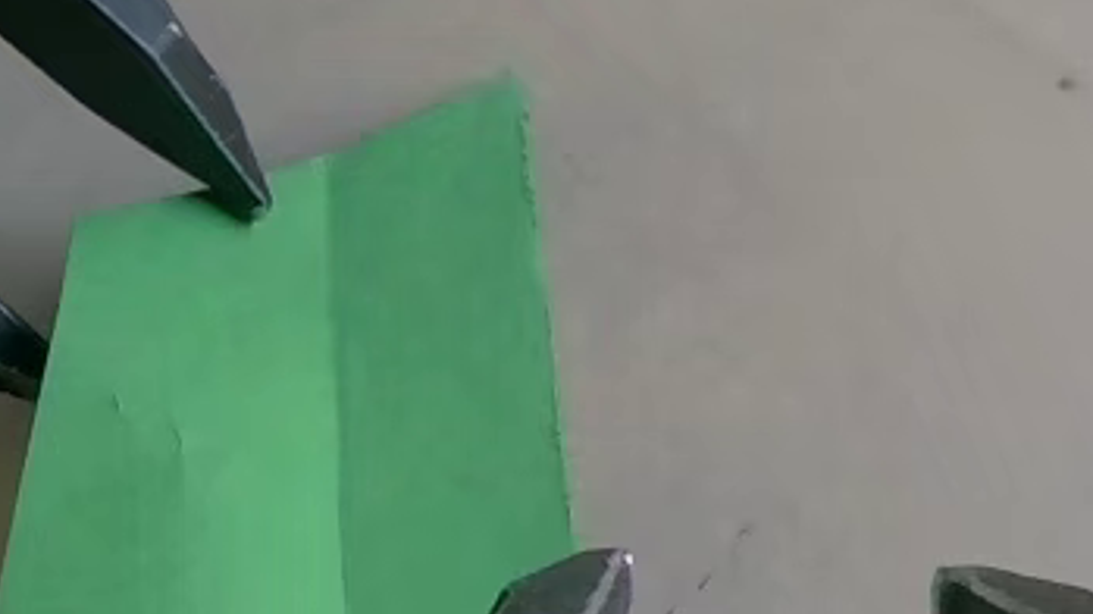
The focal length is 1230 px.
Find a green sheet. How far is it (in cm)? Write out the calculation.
Position in the image: (295, 455)
Endpoints: (23, 480), (556, 423)
Size in pixels = sqrt((556 - 23)^2 + (480 - 423)^2) = 536 px
True size: about 6.9 cm
Depth = focal length * true size / size in pixels = 1230 * 6.9 / 536 = 15.8 cm
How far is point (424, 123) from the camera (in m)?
0.210
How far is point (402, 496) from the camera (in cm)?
17.4
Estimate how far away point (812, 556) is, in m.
0.165
